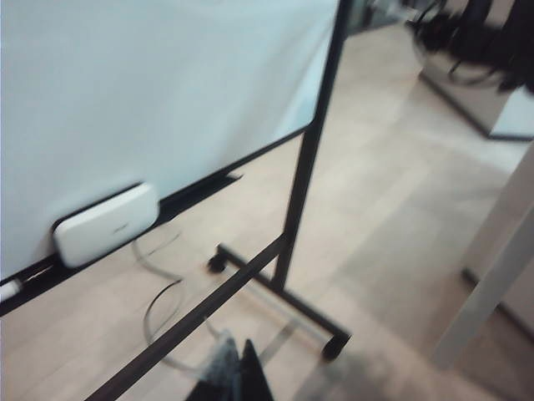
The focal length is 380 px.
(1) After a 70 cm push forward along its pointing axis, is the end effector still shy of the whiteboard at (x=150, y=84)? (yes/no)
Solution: No
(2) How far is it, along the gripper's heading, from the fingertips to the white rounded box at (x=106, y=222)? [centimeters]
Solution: That'd be 31.6 cm.
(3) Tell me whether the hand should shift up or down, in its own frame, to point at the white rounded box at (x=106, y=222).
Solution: It's down in the gripper's frame.
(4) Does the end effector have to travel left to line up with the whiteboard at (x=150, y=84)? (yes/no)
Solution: Yes
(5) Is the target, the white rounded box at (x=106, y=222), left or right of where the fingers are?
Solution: Confirmed: left.
